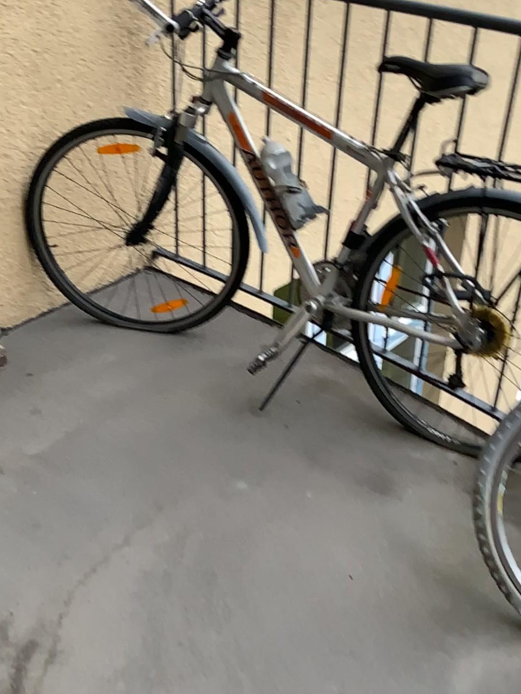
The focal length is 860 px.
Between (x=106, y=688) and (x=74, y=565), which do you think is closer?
(x=106, y=688)

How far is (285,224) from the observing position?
2319 millimetres

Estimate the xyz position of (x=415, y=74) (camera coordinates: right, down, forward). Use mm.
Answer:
(365, -640, 2000)

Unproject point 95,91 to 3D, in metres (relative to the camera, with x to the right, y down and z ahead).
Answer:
(-0.51, -0.79, 2.66)

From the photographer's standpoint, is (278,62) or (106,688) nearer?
(106,688)

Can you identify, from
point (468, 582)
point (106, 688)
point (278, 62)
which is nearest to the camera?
point (106, 688)

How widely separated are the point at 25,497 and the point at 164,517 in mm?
330

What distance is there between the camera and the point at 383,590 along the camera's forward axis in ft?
5.94

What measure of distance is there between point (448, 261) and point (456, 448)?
0.49 metres

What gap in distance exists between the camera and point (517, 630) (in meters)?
1.73

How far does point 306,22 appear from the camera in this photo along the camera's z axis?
7.39 ft

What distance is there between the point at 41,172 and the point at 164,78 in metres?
0.60

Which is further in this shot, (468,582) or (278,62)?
(278,62)

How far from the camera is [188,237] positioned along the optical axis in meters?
3.16

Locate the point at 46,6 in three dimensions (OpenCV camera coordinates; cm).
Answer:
(-60, -96, 240)

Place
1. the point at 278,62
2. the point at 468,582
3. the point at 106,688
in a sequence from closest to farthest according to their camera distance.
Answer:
1. the point at 106,688
2. the point at 468,582
3. the point at 278,62

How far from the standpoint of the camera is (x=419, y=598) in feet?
5.89

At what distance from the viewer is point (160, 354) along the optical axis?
2.57 meters

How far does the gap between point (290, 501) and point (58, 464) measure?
1.89ft

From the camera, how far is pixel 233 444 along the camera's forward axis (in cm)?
222

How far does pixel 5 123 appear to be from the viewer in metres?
2.44

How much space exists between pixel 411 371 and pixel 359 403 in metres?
0.18

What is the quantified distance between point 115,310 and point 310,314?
731mm
